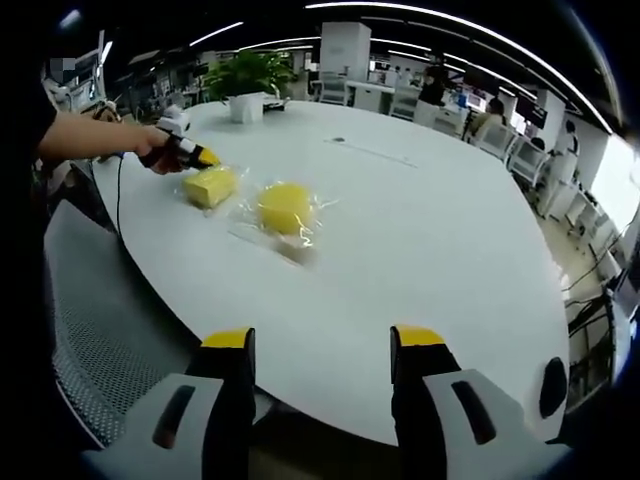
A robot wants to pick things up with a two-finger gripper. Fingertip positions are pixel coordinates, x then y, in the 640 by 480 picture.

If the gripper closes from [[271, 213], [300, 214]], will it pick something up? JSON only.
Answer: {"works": false, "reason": "too_narrow"}

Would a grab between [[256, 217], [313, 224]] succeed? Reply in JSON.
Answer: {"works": true}

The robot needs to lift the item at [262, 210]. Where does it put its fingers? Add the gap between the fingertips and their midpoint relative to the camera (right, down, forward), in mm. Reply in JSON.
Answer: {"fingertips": [[257, 216], [314, 211]], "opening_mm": 90, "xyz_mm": [-55, -35, 321]}

